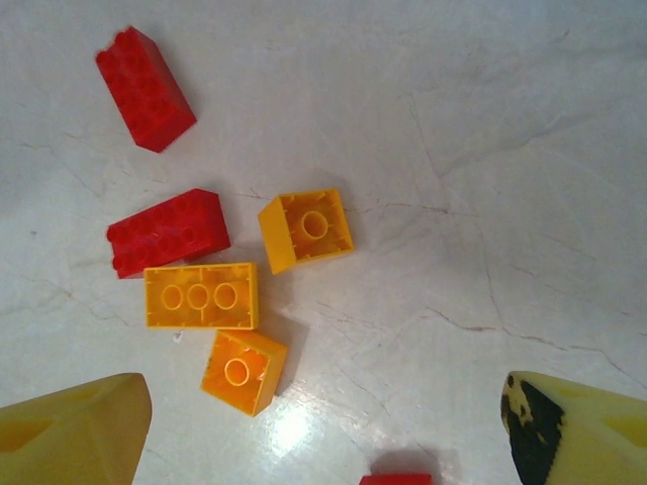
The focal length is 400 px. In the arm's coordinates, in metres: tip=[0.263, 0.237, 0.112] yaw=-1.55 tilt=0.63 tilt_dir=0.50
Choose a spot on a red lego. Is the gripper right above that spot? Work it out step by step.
Red lego: at (156, 111)
Where the gripper would land: (390, 336)
Offset right in the picture: about -0.121 m
Offset up in the picture: about 0.118 m
Picture right, in the arm's axes = (cos(yaw), sin(yaw)) = (cos(-1.55), sin(-1.55)) = (0.021, -1.000)
Picture up, in the arm's axes = (-sin(yaw), cos(yaw)) = (1.000, 0.021)
Move = offset right * picture right + offset up * picture up = -0.121 * (0.021, -1.000) + 0.118 * (1.000, 0.021) = (0.115, 0.123) m
Goal = tip + move = (0.263, 0.237) + (0.115, 0.123) = (0.378, 0.360) m
Length of the move = sqrt(0.115^2 + 0.123^2) = 0.168 m
Lined up (within 0.02 m)? 0.168 >= 0.02, so no
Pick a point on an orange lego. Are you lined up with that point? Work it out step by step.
Orange lego: at (246, 361)
Where the gripper would land: (390, 336)
Offset right in the picture: about -0.066 m
Offset up in the picture: about -0.012 m
Picture right, in the arm's axes = (cos(yaw), sin(yaw)) = (cos(-1.55), sin(-1.55)) = (0.021, -1.000)
Picture up, in the arm's axes = (-sin(yaw), cos(yaw)) = (1.000, 0.021)
Move = offset right * picture right + offset up * picture up = -0.066 * (0.021, -1.000) + (-0.012) * (1.000, 0.021) = (-0.013, 0.066) m
Goal = tip + move = (0.263, 0.237) + (-0.013, 0.066) = (0.250, 0.303) m
Length of the move = sqrt((-0.013)^2 + 0.066^2) = 0.067 m
Lined up (within 0.02 m)? 0.067 >= 0.02, so no
